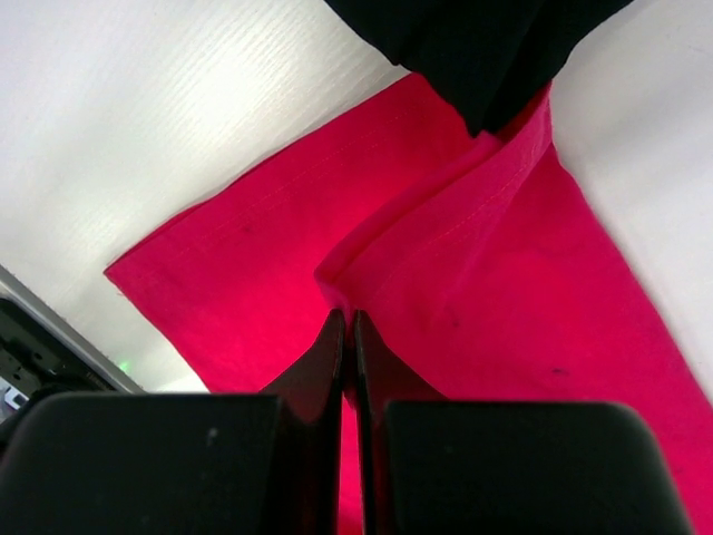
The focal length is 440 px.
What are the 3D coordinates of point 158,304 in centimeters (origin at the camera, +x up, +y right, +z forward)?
(-2.3, -13.0, 28.5)

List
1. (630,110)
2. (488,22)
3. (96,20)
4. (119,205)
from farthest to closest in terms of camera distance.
(119,205)
(96,20)
(630,110)
(488,22)

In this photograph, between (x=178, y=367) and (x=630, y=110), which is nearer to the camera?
(x=630, y=110)

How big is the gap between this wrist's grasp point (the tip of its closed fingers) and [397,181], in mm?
90

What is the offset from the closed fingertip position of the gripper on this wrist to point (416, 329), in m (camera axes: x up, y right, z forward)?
(-0.013, 0.034, 0.082)

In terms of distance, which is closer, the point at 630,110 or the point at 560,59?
the point at 560,59

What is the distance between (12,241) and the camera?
28.8 centimetres

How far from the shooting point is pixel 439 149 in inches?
7.91

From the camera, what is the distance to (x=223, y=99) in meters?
0.212

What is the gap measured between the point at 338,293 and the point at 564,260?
115 millimetres

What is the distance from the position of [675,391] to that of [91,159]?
1.143ft

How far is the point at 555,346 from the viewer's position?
23.5 cm

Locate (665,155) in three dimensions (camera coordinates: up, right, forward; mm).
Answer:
(49, 133, 186)

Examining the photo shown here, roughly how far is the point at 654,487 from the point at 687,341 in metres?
0.246

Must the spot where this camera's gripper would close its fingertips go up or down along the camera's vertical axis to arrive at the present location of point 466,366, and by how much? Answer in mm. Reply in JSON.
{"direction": "down", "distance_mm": 37}

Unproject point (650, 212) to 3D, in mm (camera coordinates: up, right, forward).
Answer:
(26, 134, 198)

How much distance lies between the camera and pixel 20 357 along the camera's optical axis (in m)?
0.335

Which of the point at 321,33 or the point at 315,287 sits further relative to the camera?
the point at 315,287

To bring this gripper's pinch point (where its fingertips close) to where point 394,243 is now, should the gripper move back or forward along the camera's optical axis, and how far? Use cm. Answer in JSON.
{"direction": "forward", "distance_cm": 3.8}

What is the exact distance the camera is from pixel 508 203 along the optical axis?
19.5 cm

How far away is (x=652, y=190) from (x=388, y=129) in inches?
4.78

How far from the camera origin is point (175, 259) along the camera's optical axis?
26.4cm

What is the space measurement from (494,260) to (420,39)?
11.2 cm

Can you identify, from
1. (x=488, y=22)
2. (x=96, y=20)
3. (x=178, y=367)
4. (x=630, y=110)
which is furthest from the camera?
(x=178, y=367)

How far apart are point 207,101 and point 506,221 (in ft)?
0.510

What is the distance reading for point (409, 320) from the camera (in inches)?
8.89

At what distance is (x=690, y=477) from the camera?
0.263 metres
